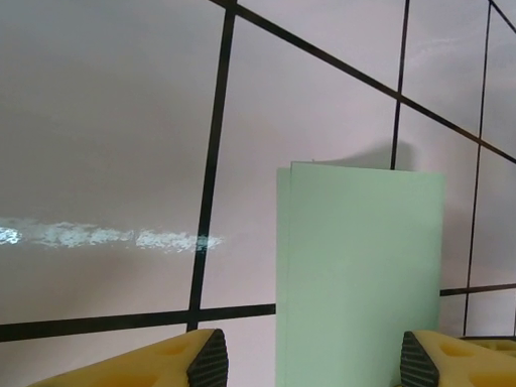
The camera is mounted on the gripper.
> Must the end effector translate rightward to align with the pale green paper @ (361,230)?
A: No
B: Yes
B: Yes
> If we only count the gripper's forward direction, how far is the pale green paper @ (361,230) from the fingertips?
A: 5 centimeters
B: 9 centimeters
B: 9 centimeters
